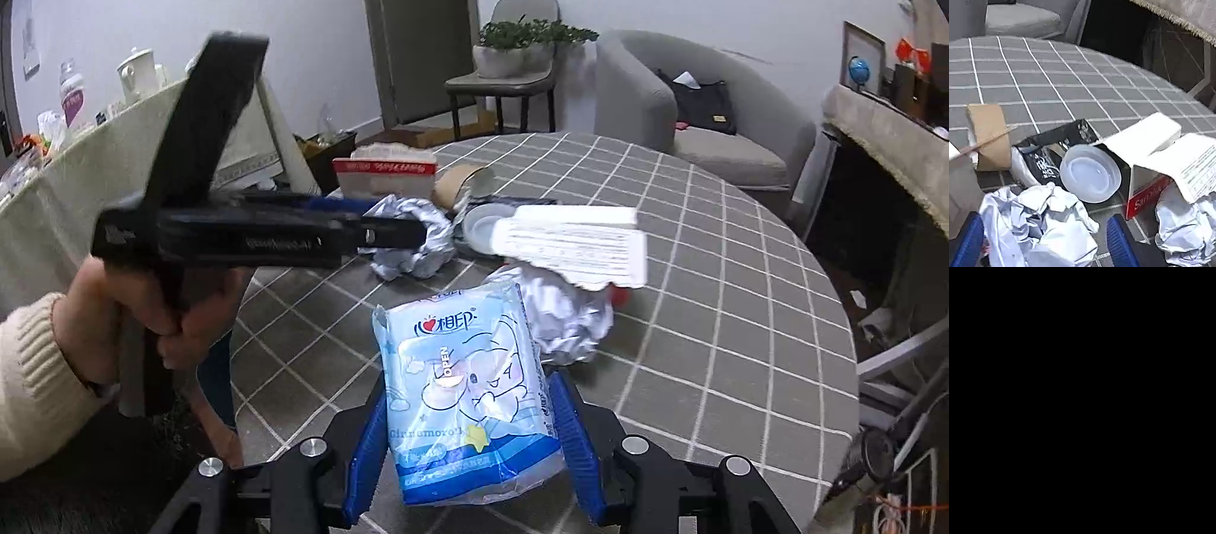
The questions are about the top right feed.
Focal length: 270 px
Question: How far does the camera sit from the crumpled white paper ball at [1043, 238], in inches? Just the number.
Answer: 4.0

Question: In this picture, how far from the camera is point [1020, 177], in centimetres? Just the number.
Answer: 17.1

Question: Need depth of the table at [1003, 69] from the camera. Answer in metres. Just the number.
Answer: 0.295

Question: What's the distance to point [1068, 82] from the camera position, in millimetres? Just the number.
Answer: 310

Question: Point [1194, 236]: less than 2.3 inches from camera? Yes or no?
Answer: no

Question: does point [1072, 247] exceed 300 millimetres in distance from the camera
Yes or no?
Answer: no

